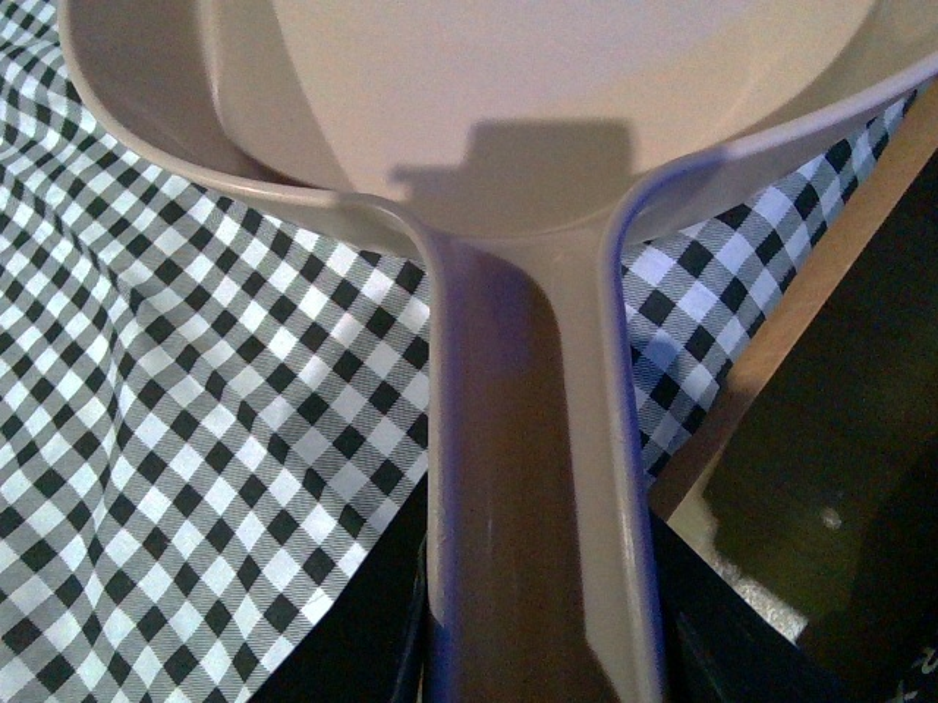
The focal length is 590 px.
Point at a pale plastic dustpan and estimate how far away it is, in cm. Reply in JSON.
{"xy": [490, 139], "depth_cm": 17.4}
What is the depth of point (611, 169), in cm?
16.4
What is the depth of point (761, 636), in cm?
6.7
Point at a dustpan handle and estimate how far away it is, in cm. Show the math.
Position in the image: (545, 607)
Endpoints: (431, 467), (638, 467)
Size in pixels = 638 − 431 = 207 px
Real size ≈ 2.7 cm
Depth = focal length × real size ÷ size in pixels = 590 × 2.7 ÷ 207 = 7.7 cm
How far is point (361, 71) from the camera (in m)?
0.19
